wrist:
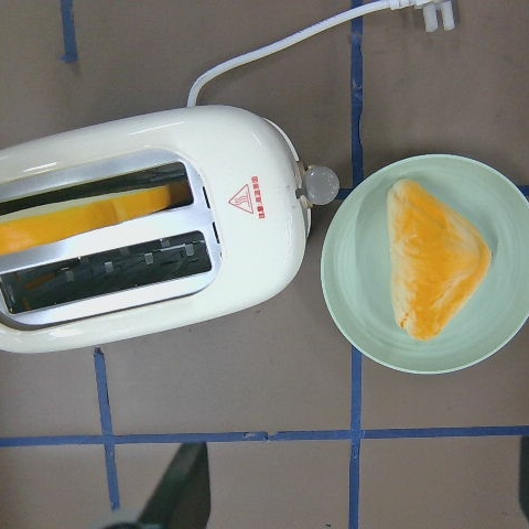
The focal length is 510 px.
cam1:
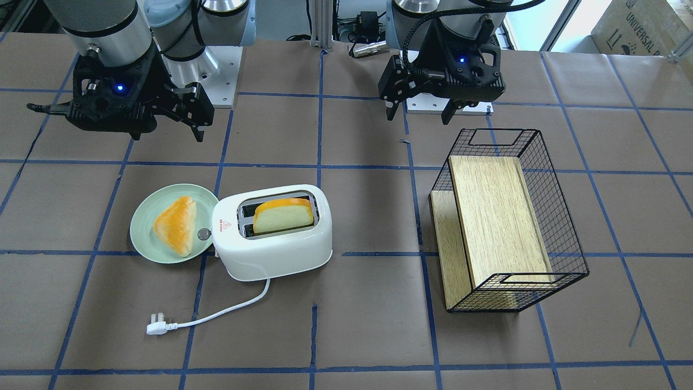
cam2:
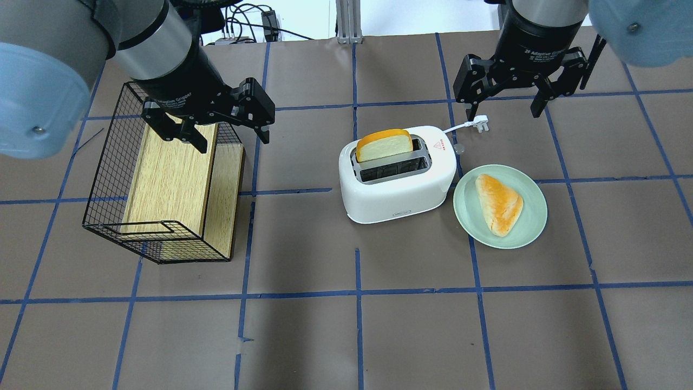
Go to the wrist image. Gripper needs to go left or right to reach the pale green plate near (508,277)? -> Pretty sure it's right.
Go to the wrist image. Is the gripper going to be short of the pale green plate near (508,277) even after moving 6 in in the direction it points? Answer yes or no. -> yes
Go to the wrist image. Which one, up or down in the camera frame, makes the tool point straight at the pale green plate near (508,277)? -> Camera frame says up.
